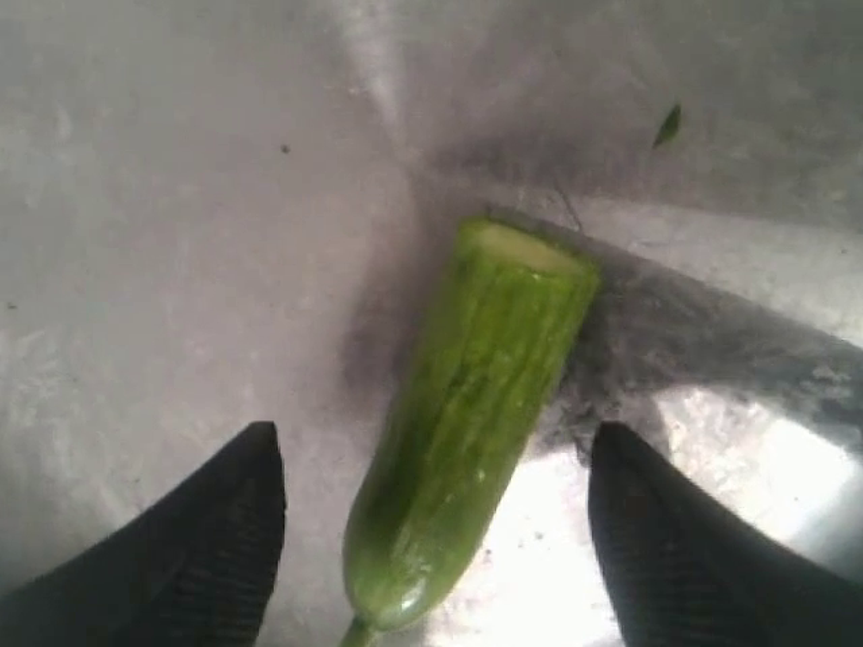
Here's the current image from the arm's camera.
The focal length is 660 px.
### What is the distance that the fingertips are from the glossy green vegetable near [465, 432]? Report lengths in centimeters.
~1.5 centimeters.

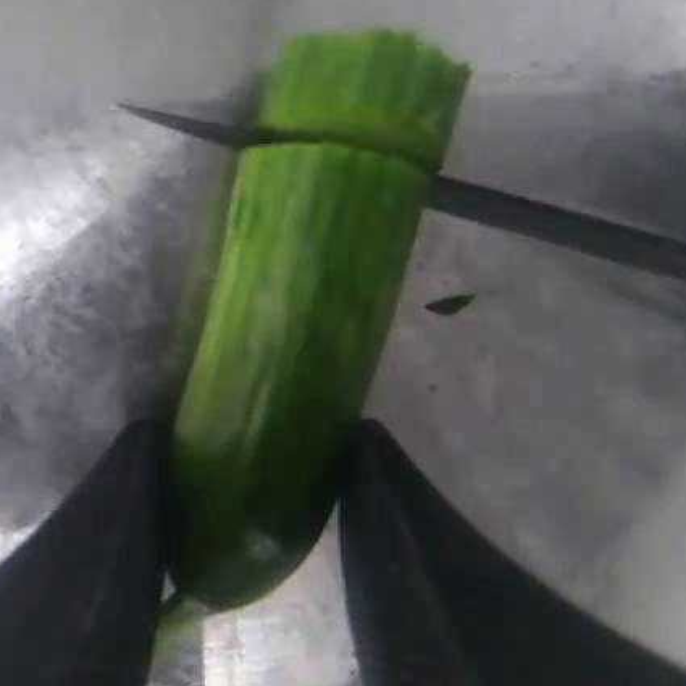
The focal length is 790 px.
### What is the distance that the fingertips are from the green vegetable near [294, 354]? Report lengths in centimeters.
~3.0 centimeters.

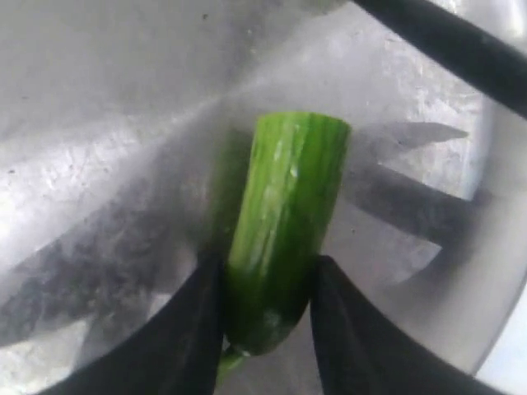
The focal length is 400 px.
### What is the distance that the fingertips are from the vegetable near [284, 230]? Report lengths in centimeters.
~2.8 centimeters.

